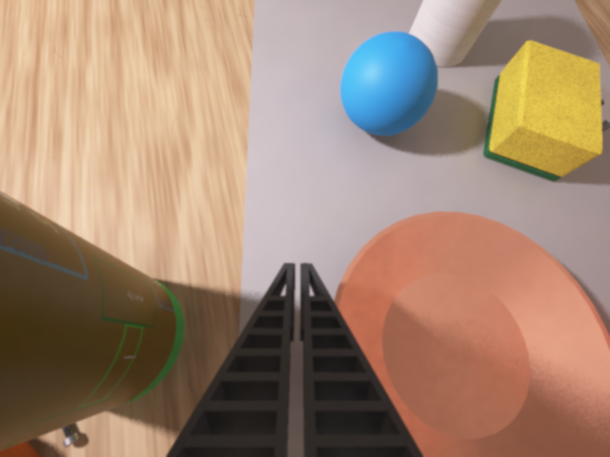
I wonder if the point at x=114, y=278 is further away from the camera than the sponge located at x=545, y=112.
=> no
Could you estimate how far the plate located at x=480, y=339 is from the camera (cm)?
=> approximately 17.6 centimetres
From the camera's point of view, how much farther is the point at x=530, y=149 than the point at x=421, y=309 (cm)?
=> approximately 3.1 centimetres
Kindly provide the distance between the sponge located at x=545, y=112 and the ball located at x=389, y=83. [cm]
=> approximately 11.3 centimetres
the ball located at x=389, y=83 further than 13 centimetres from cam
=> yes
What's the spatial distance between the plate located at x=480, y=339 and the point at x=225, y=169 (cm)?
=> approximately 18.9 centimetres
